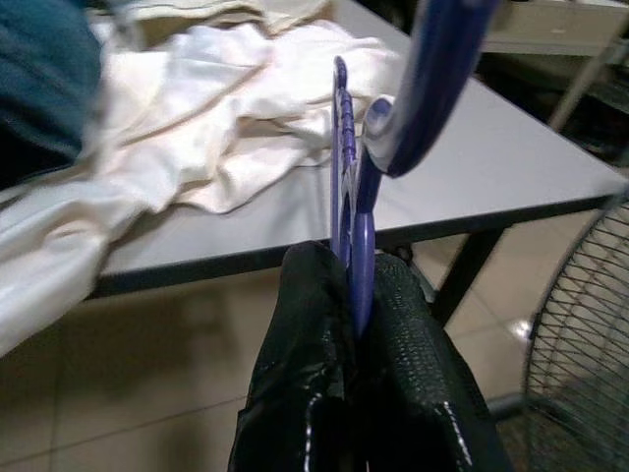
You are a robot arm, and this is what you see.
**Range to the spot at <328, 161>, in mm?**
276

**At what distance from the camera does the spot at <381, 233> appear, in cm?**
23.8

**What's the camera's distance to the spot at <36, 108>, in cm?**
15.4

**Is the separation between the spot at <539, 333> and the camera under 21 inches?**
yes

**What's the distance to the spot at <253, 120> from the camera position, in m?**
0.251

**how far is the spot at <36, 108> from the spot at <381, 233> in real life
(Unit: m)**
0.178

